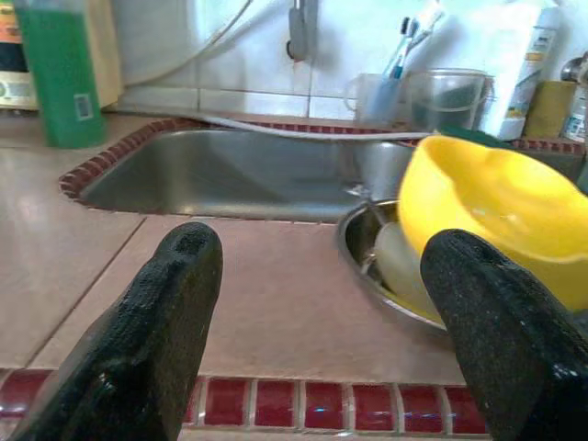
Input: Where along the depth axis is the spot at column 242, row 260, counting from the camera?
Options: 20 in | 6 in | 14 in | 9 in
Output: 9 in
Input: What depth does the camera see the spot at column 185, row 397 at?
Options: 3 in | 6 in
Output: 3 in
Input: Is the spot at column 251, row 163 less than 50 in out from the lens?
Options: No | Yes
Output: Yes
Input: How far away does the spot at column 306, row 61 sit from the point where this was shot?
Options: 24 in | 50 in
Output: 24 in
Input: In this image, is the spot at column 378, row 122 over 10 in away from the camera?
Options: No | Yes
Output: Yes
Input: What is the depth value of the spot at column 398, row 350?
Options: 13 in | 24 in | 7 in | 44 in
Output: 7 in
Input: Please tell me the depth of the spot at column 311, row 360 as seen from the camera.
Options: 7 in | 9 in
Output: 7 in
